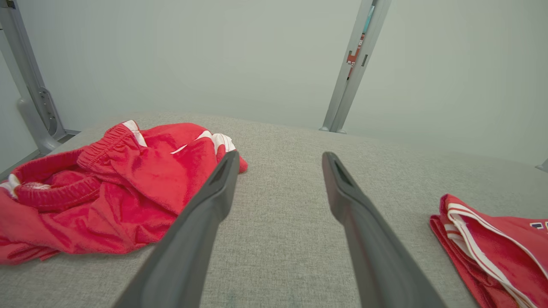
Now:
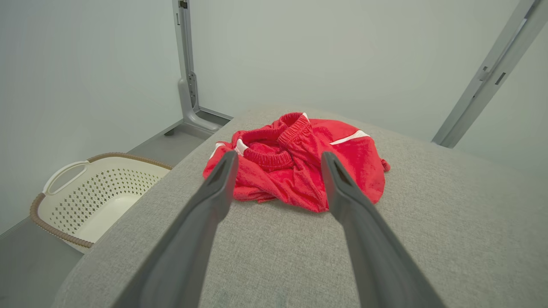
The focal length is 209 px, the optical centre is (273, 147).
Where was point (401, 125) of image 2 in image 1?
[293, 115]
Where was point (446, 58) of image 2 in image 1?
[315, 47]
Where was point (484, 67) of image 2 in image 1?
[350, 51]
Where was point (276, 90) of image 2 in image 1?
[159, 97]
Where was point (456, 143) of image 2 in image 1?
[342, 126]
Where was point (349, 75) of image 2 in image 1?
[232, 72]
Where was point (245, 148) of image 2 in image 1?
[15, 186]
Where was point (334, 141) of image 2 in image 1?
[177, 149]
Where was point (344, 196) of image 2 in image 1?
on the gripper
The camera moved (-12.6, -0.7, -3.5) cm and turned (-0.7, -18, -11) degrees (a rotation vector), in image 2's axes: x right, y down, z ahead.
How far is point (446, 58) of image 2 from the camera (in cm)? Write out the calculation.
Same point in image 1: (315, 47)
Lens distortion: too large to triangulate
Depth by eye: about 56.9 cm
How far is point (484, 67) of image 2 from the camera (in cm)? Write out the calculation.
Same point in image 1: (350, 51)
Lens distortion: too large to triangulate
Depth by eye: about 54.6 cm
